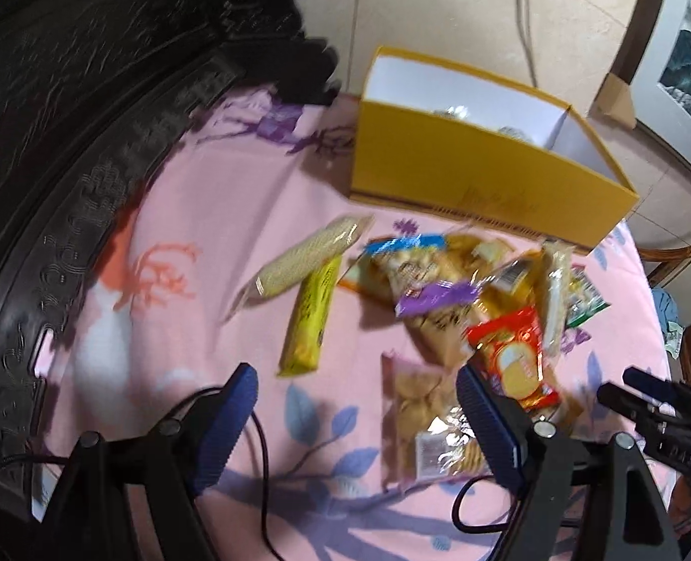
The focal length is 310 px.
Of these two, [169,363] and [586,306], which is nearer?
[169,363]

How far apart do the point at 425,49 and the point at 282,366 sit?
52.1 centimetres

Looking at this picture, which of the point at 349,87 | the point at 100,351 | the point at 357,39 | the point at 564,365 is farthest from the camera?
the point at 349,87

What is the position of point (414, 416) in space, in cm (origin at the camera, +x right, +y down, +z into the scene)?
(4.6, 9.2, 19.0)

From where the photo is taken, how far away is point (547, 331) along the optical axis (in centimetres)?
21.5

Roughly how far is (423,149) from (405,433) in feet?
0.76

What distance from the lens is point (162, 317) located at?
22.1cm

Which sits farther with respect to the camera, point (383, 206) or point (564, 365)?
point (383, 206)

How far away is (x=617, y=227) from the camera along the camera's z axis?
0.36m

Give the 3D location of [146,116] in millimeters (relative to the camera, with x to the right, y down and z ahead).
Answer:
(-224, -184, 257)

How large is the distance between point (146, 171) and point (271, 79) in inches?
10.98

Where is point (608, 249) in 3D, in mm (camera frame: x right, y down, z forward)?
(388, -48, 332)

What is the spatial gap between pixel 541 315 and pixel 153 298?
328 mm

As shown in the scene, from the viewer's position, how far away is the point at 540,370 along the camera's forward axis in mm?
201

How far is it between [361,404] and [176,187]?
1.012 feet

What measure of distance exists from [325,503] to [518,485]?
16.7 centimetres

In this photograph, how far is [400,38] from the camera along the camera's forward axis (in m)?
0.39

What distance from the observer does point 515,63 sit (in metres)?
0.38

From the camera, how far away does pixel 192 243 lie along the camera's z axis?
0.926ft

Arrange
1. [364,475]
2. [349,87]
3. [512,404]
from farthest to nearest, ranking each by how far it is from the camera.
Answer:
[349,87] → [364,475] → [512,404]

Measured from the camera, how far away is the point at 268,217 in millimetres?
304

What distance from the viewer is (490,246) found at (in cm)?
25.0
